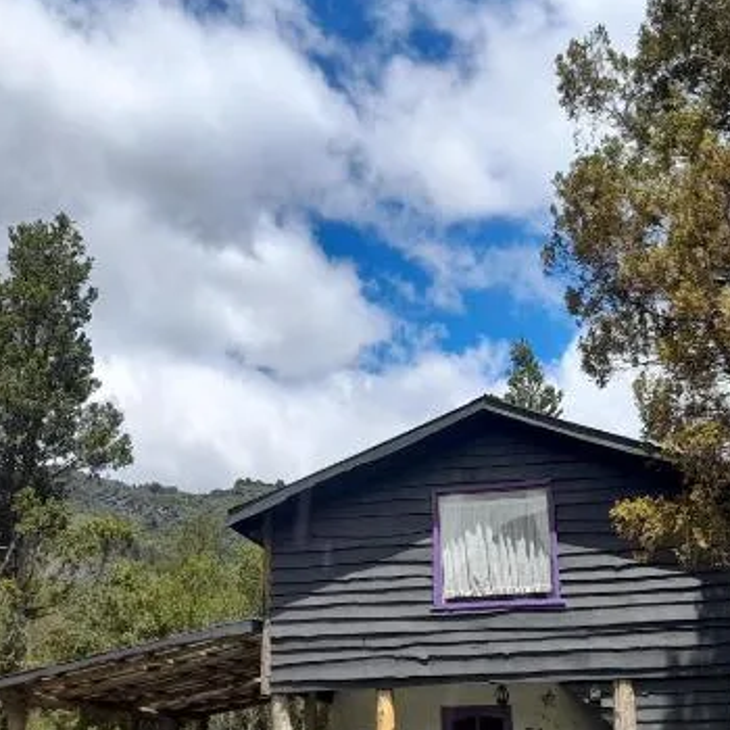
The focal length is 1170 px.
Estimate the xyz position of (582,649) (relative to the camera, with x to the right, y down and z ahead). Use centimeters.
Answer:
(302, 395, 1599)

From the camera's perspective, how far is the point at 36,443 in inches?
1311

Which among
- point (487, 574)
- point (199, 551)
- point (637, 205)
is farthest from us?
point (199, 551)

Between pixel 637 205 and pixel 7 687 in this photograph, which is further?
pixel 7 687

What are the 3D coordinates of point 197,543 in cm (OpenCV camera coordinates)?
(-662, 706, 4635)

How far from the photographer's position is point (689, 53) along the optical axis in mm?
15228

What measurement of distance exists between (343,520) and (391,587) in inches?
49.4

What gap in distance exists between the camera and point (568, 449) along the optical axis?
16854 mm

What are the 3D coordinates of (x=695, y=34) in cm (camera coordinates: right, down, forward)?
(431, -431, 1509)

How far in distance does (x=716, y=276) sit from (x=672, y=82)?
355 centimetres

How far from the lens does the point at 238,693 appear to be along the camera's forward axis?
22318 mm

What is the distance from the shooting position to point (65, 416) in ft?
109

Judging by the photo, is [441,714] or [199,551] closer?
[441,714]

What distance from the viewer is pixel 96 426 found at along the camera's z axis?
3389 centimetres

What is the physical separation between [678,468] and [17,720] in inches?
410

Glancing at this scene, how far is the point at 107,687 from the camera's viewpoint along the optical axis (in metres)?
18.7

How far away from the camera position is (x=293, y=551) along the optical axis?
682 inches

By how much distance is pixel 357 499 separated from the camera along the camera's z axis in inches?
688

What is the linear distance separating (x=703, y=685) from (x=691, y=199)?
22.1 ft

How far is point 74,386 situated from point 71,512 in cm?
361

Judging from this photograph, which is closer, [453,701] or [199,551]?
[453,701]

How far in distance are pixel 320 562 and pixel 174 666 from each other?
115 inches

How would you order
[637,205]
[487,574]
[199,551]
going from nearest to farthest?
1. [637,205]
2. [487,574]
3. [199,551]
